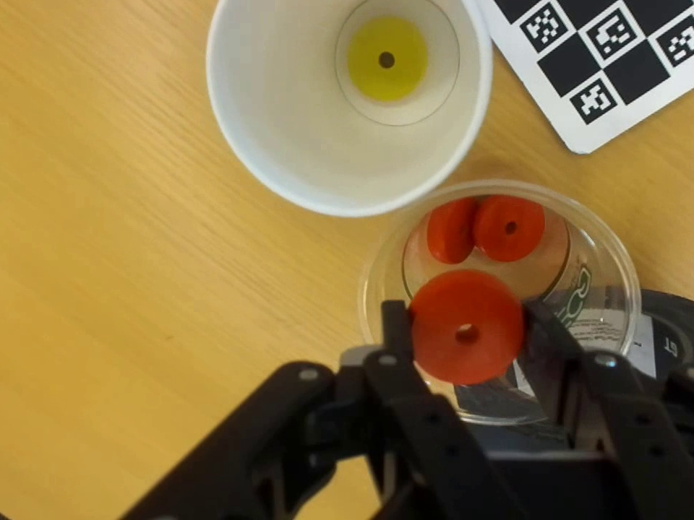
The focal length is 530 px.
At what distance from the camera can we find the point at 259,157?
186mm

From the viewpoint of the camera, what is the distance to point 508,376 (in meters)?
0.22

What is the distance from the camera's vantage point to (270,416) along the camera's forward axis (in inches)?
4.09

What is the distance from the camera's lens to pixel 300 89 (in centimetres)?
22.7

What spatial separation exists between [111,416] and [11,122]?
8.87 inches

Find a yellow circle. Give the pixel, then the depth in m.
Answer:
[387,72], 0.250 m

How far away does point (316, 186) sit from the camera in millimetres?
193

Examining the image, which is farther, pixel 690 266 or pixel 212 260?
pixel 212 260

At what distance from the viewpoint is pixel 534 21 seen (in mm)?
230

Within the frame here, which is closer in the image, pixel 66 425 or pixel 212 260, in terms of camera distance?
pixel 212 260

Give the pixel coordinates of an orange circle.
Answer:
(466,302)

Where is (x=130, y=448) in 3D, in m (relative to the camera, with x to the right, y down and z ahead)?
(-0.173, 0.152, 0.432)

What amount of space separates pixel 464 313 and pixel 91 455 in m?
0.41

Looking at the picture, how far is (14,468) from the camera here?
0.48m

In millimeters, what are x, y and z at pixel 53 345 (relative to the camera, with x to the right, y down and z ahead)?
(-218, 64, 405)

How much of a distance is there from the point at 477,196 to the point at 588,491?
185mm

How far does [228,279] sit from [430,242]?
13.9cm

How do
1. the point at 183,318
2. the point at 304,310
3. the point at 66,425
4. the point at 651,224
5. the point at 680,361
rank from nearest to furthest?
the point at 680,361, the point at 651,224, the point at 304,310, the point at 183,318, the point at 66,425

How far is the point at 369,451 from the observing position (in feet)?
0.40
